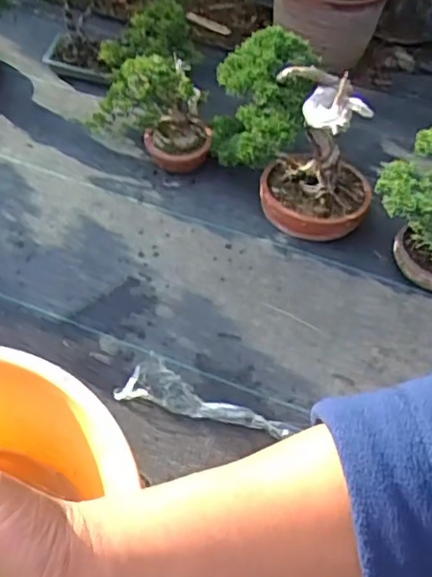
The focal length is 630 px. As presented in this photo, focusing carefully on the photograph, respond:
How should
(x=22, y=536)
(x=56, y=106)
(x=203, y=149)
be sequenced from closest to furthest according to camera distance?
(x=22, y=536) < (x=203, y=149) < (x=56, y=106)

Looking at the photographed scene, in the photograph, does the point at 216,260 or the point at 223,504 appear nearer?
the point at 223,504

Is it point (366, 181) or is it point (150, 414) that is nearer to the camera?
point (150, 414)

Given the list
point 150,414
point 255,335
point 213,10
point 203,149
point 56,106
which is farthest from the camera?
point 213,10

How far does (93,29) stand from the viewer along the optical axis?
1330mm

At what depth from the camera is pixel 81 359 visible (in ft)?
2.727

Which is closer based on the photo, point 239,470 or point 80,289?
point 239,470

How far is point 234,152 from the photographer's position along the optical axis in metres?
0.998

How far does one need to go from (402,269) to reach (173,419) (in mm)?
412

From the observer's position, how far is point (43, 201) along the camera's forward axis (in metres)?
1.021

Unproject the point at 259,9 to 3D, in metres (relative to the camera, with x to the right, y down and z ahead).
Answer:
(0.105, -0.684, 1.570)

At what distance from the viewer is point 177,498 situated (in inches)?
13.23

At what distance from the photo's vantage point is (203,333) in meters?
0.886

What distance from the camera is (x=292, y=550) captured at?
0.328m

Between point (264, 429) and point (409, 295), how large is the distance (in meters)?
0.319

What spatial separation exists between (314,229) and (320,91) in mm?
199

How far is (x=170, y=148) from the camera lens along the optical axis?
43.06 inches

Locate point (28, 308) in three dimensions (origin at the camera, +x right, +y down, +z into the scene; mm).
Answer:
(-263, 28, 873)

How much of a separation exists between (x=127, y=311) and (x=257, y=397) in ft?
0.729

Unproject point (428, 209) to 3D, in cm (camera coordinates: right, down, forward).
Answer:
(26.2, -9.7, 80.3)

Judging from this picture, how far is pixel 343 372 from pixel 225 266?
0.782 ft

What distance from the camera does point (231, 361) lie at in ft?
2.835

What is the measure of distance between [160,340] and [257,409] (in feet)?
0.548
